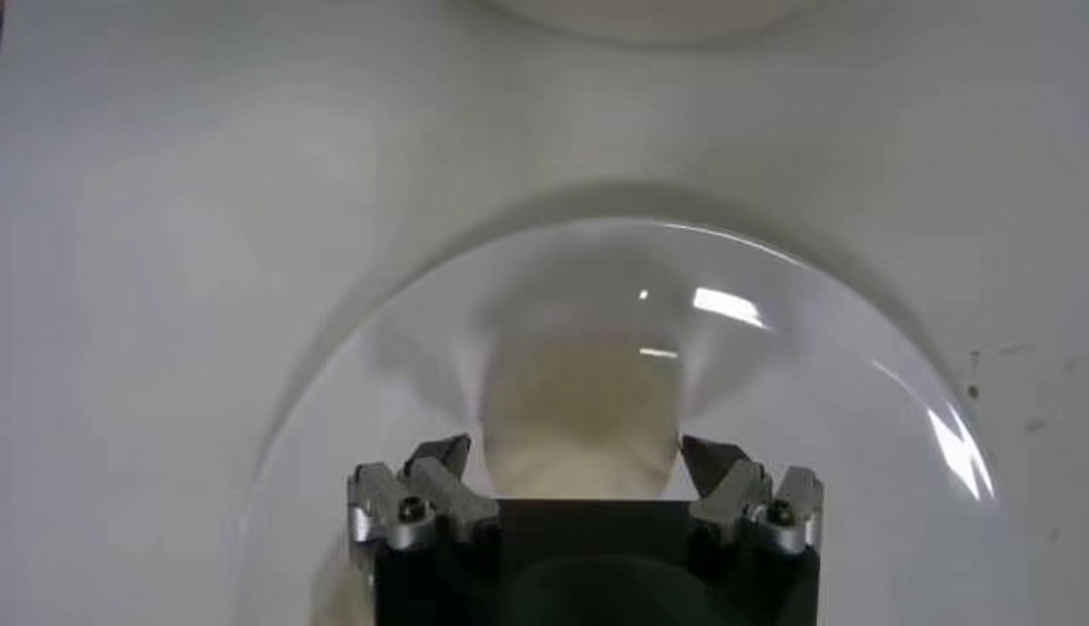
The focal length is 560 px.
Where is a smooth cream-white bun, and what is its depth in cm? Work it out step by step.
Location: (579, 417)
Edge pixels: (480, 415), (679, 415)
Span in pixels = 679 - 480 = 199 px
Actual span ≈ 8.6 cm
Distance from the camera = focal length · actual span / span in pixels = 560 · 8.6 / 199 = 24.2 cm
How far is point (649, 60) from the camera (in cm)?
25.7
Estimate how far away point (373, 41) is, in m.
0.255
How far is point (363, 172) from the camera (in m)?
0.251
